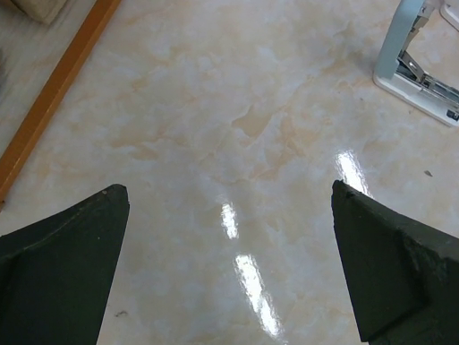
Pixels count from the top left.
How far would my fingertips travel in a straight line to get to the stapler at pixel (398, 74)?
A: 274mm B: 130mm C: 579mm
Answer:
A
